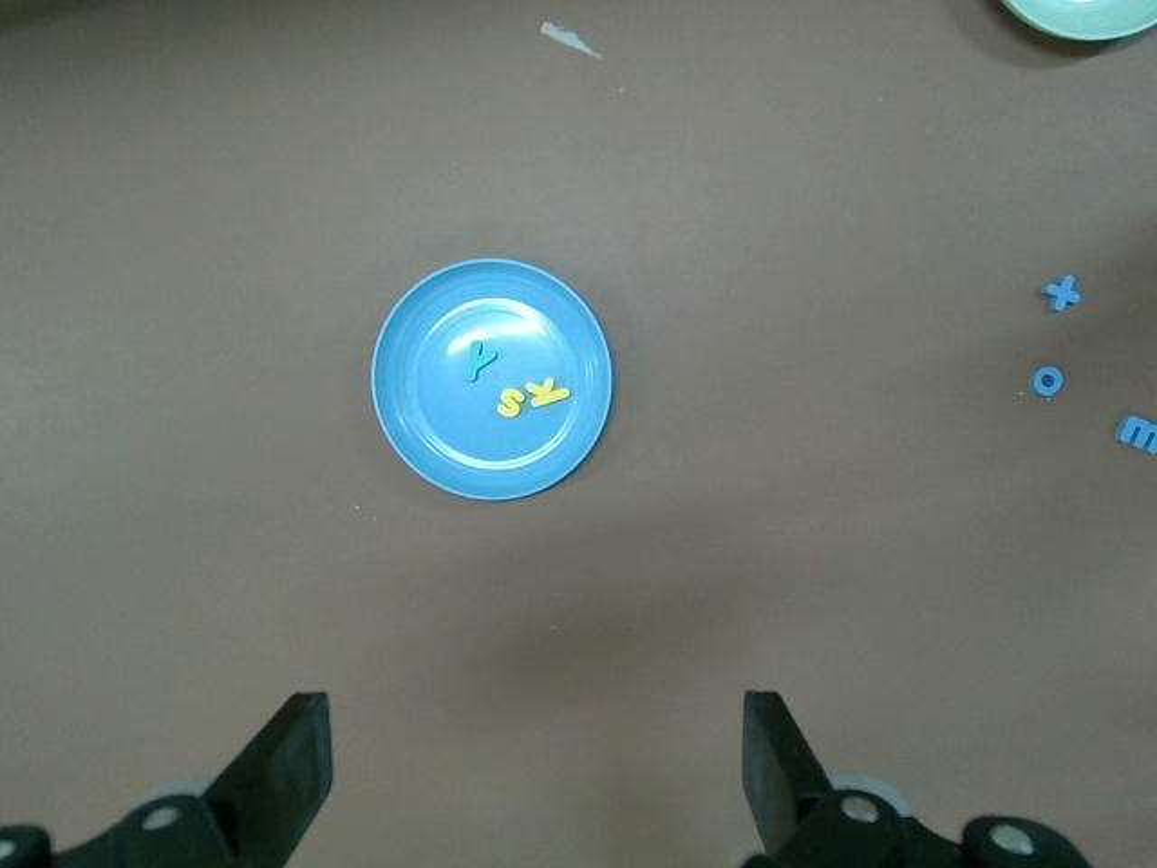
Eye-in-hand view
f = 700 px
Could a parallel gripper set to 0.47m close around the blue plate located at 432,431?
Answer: Yes.
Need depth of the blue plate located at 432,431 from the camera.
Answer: 59.5cm.
